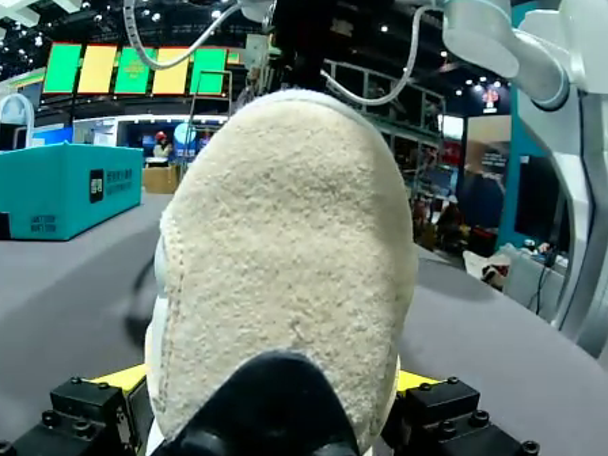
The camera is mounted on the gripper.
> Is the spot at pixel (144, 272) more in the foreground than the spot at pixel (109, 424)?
nope
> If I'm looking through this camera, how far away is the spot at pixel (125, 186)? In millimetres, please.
around 528 mm
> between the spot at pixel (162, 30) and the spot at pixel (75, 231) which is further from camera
the spot at pixel (162, 30)
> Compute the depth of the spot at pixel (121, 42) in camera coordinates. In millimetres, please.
around 3885 mm
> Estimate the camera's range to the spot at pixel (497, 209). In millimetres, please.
around 2944 mm
